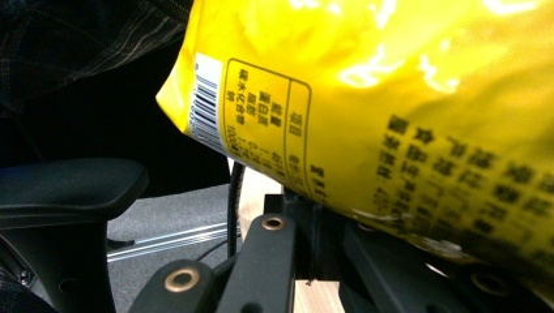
Q: camera to the spot at pixel (69,148) longer than camera to the spot at pixel (192,232)? Reply YES or NO.
A: NO
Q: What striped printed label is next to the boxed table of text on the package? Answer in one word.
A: Barcode
Q: How far does the camera sit from the black chair armrest near (67,189) (centimeters)? Just the number.
A: 27.5
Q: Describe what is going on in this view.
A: A shiny yellow package with dark Chinese printing and a barcode fills the upper right, close to the camera and just above a black gripper. On the left are a dark chair armrest and part of someone's dark jeans. Grey carpet and a bit of light wood show in the background.
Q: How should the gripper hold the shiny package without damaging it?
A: Gently, without squeezing hard
